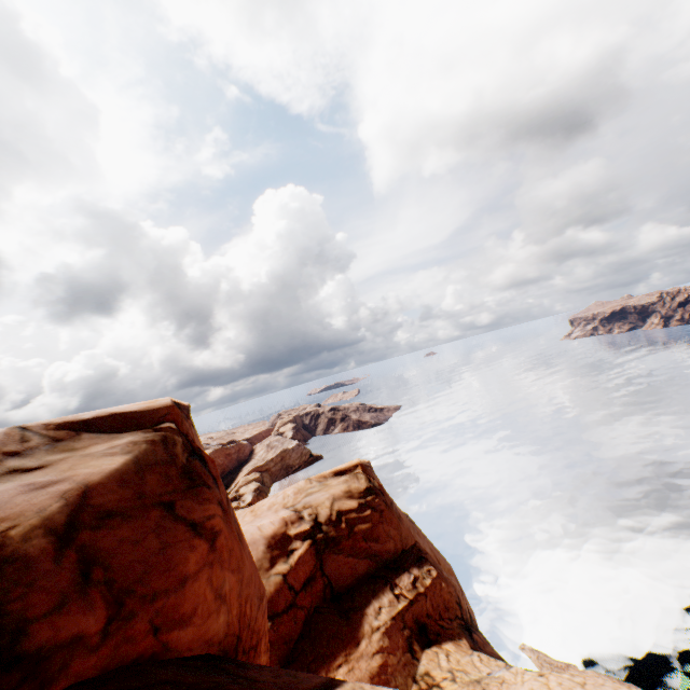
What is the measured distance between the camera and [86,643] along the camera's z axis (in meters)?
4.64

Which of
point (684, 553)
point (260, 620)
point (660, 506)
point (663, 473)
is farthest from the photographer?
point (663, 473)

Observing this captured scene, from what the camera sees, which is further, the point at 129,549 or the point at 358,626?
the point at 358,626

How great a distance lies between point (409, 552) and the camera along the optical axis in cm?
2128

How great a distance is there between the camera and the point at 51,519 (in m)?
5.52

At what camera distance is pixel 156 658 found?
17.6 feet

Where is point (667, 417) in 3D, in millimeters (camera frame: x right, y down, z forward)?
(59783, 13474, 63875)

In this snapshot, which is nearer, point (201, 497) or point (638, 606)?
point (201, 497)

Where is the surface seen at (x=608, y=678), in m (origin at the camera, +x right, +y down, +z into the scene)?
(19.09, 24.16, 24.98)

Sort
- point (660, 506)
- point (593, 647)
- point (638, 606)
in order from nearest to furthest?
point (593, 647), point (638, 606), point (660, 506)

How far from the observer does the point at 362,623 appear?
53.8 ft

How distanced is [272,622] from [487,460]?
62.3 metres

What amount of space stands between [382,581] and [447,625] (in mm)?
3760

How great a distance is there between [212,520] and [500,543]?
4698 cm

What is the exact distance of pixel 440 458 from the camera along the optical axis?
75375 millimetres

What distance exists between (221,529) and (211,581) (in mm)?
864

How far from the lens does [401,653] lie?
50.8 ft

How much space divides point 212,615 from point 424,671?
45.3 ft

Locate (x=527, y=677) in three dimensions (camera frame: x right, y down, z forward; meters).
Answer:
(6.91, 12.57, 13.04)

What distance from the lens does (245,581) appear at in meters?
7.75

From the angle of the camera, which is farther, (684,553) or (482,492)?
(482,492)

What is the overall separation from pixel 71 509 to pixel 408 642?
1685 cm

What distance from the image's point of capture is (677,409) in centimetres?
6631
